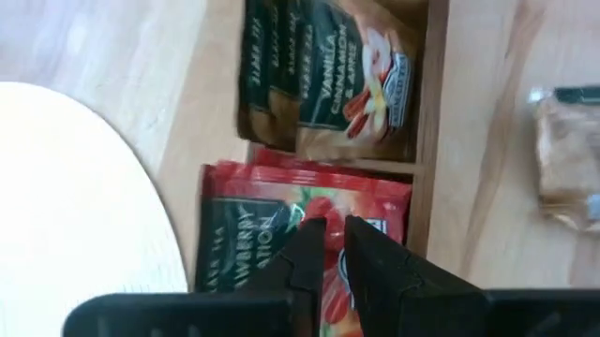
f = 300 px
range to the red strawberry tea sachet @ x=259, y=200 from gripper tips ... 2.8 cm
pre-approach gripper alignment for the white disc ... 15.1 cm left; 5.7 cm down
